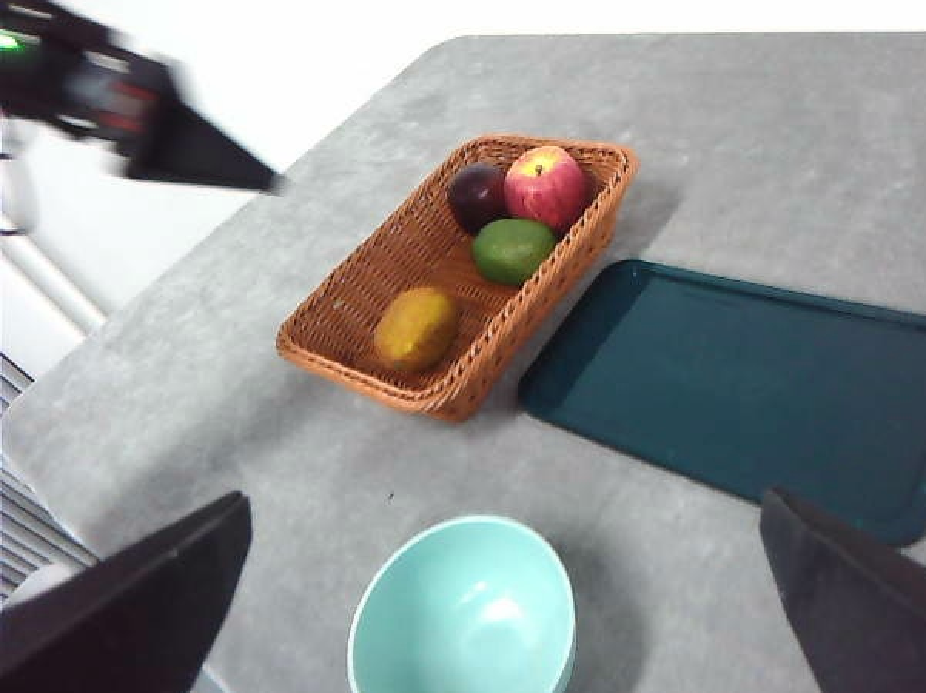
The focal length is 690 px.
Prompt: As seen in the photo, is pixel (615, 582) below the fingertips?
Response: Yes.

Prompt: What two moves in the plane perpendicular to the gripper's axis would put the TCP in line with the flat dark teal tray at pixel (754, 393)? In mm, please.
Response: It's 158 millimeters right and 118 millimeters down.

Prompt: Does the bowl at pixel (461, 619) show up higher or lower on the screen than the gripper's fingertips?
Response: In the picture, the bowl at pixel (461, 619) appears lower than the gripper's fingertips.

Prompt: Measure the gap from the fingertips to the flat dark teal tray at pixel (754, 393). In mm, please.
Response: Estimated at 358 millimeters.

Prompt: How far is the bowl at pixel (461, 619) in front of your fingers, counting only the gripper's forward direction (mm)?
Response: The bowl at pixel (461, 619) is 217 millimeters ahead.

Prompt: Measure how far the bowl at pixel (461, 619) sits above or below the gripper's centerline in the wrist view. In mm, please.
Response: You need 226 millimeters down.

